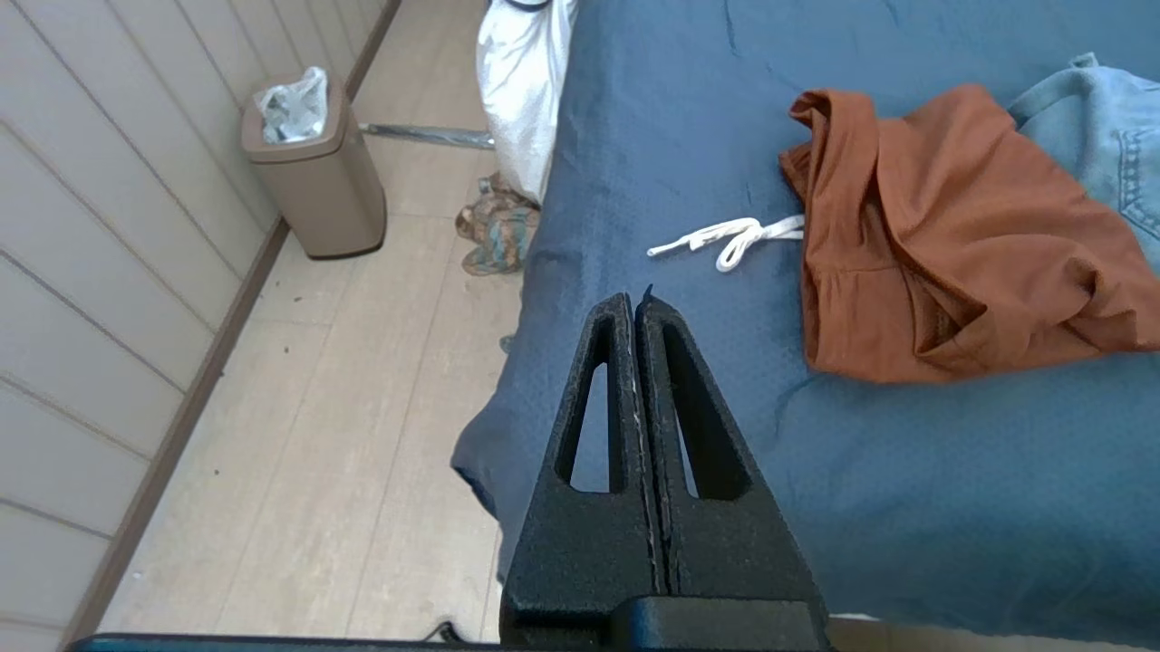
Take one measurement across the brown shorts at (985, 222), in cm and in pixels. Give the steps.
Actual size ≈ 25.1 cm
Edge pixels: (803, 246), (1107, 207)
Size in pixels = √((1107 − 803)² + (246 − 207)²) = 306 px
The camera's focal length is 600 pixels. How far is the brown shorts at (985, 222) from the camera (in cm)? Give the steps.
Depth = focal length × actual size ÷ size in pixels = 600 × 25.1 ÷ 306 = 49.2 cm
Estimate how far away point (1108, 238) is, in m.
0.468
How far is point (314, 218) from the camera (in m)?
1.202
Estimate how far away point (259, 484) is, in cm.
104.9
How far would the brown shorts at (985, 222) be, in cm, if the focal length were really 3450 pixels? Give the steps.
Depth = focal length × actual size ÷ size in pixels = 3450 × 25.1 ÷ 306 = 283.0 cm
